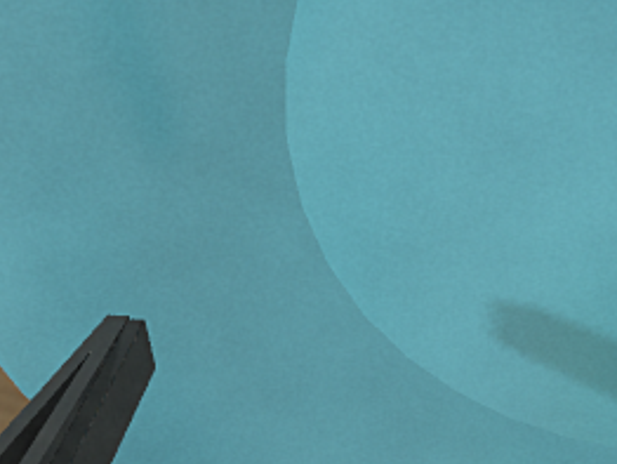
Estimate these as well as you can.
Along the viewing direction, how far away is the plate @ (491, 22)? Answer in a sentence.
The depth is 9.9 cm.
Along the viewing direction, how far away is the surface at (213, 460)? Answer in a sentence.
The depth is 15.8 cm.
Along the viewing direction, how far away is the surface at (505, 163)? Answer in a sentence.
The depth is 11.4 cm.
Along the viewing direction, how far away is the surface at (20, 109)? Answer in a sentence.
The depth is 11.1 cm.
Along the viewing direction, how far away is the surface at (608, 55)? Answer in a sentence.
The depth is 9.9 cm.
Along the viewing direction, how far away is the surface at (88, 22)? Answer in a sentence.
The depth is 10.3 cm.
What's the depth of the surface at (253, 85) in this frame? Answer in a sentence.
It's 11.1 cm away.
